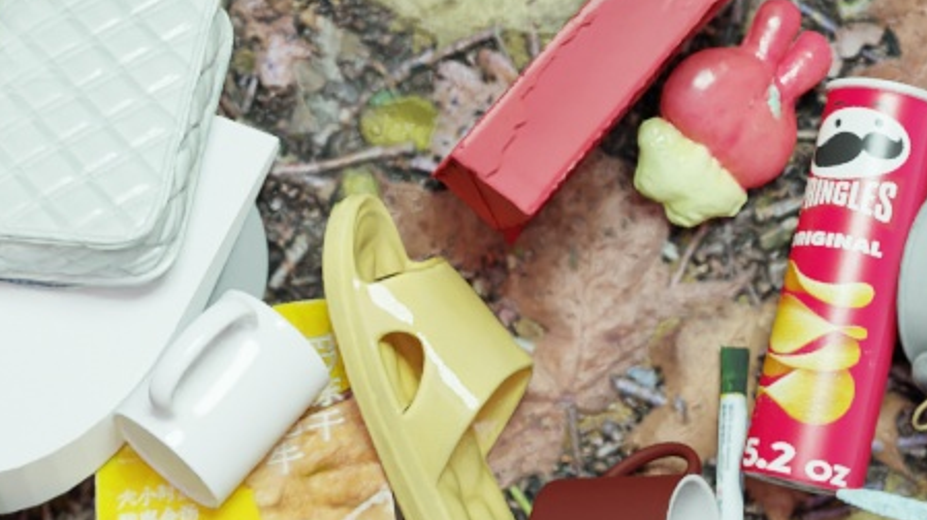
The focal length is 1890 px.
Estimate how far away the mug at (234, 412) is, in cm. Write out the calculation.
Edge pixels: (287, 320), (153, 470)
Actual span: about 10.4 cm
Span in the image = sqrt((287 - 153)^2 + (470 - 320)^2) = 201 px
Depth = focal length * actual span / span in the image = 1890 * 10.4 / 201 = 97.8 cm
